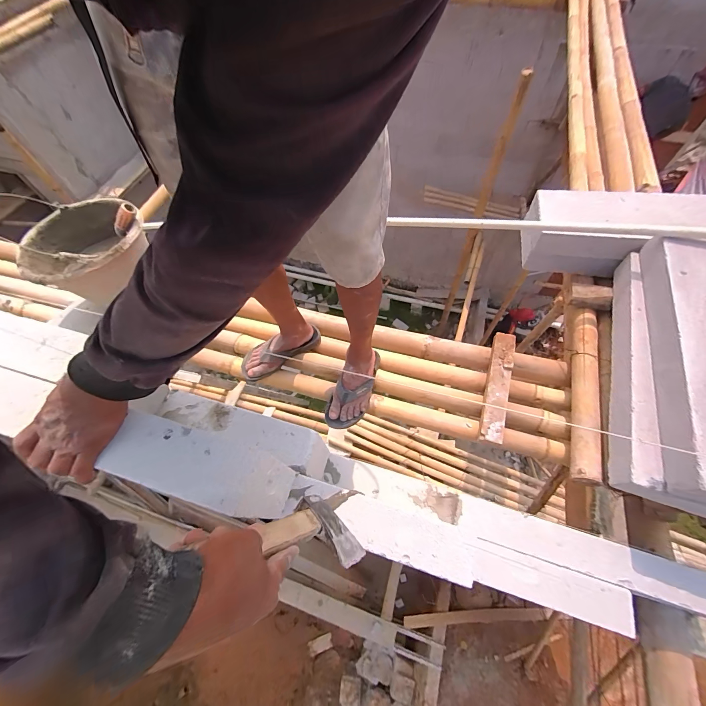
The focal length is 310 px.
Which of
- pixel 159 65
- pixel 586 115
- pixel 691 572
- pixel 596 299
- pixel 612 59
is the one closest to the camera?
pixel 159 65

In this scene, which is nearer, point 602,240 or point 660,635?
point 660,635

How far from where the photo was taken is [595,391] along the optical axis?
0.77 metres

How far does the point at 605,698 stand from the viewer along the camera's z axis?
3.544 ft

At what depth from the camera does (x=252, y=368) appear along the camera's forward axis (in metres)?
0.90

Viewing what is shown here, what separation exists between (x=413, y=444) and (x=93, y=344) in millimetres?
2120

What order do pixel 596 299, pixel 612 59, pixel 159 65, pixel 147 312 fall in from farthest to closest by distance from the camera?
pixel 612 59 → pixel 596 299 → pixel 159 65 → pixel 147 312

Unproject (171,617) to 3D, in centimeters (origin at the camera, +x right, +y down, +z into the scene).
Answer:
(-9.9, 14.4, 16.7)

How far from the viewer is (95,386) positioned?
31.6 cm

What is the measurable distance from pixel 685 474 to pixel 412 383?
0.56 metres

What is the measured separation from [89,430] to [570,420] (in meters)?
0.94

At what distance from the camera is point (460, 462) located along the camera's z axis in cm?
209.3

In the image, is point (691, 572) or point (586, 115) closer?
point (691, 572)

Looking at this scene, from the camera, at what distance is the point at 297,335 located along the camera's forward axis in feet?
2.84

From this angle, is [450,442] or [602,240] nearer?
[602,240]

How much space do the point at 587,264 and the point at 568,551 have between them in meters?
0.80

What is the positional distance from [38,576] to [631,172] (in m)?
1.71

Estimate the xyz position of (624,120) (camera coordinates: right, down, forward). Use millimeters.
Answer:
(1120, -958, 1273)

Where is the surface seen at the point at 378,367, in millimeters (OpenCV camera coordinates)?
(74, 42, 903)

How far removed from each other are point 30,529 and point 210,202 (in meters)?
0.19

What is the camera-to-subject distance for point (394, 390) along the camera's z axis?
2.907 feet

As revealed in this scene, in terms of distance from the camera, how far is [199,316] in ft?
0.81

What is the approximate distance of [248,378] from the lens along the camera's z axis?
0.90 meters
